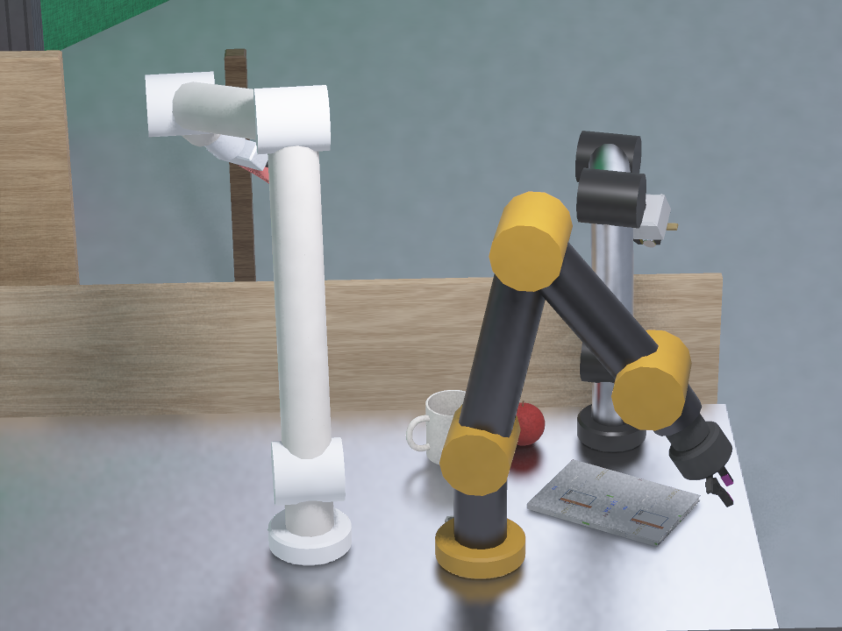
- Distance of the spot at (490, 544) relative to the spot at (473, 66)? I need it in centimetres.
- 370 centimeters
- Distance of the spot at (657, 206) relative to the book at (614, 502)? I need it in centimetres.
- 52 centimeters
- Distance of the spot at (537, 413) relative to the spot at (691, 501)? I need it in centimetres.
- 29 centimeters
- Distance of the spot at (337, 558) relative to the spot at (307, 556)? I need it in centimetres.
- 5 centimeters
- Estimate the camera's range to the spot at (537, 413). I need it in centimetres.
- 422 centimeters
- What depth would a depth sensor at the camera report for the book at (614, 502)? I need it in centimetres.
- 408 centimeters
